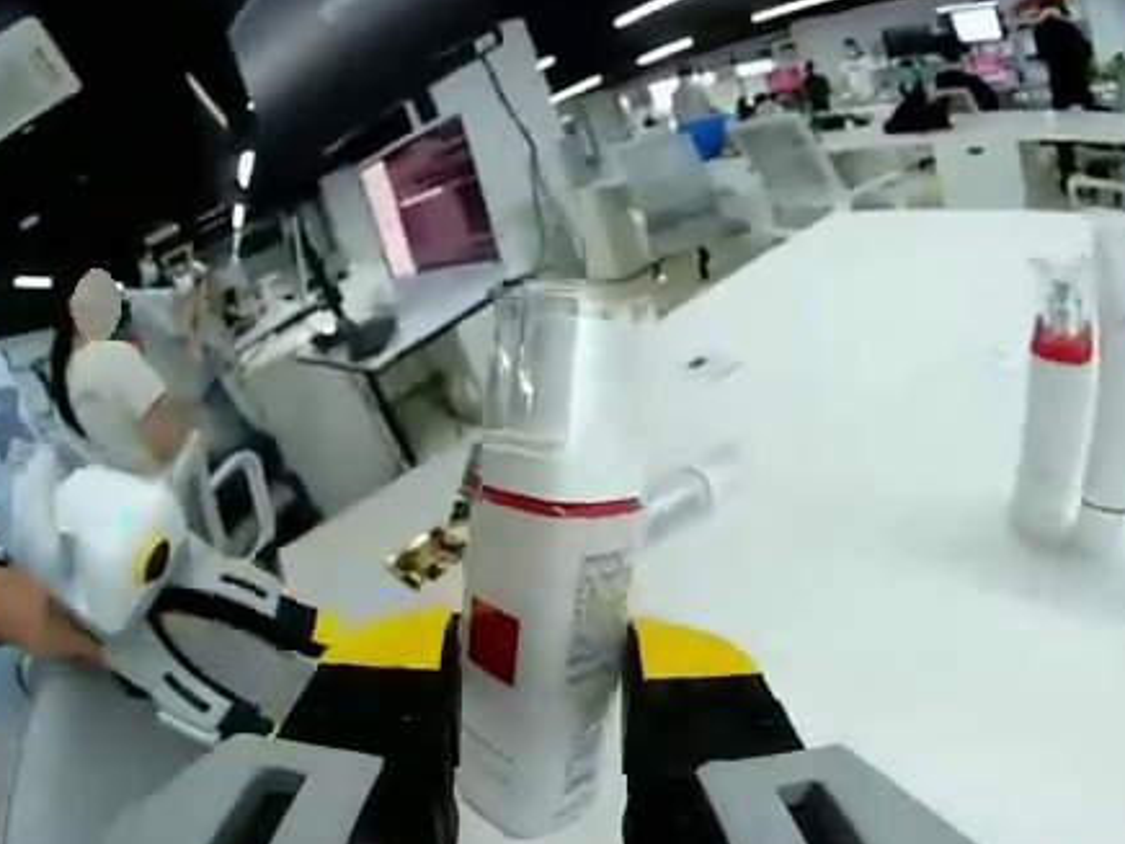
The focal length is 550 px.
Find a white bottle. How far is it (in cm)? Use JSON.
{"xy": [558, 522], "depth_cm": 8.8}
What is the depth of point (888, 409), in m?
0.388
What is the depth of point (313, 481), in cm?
178.3
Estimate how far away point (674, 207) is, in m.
2.652
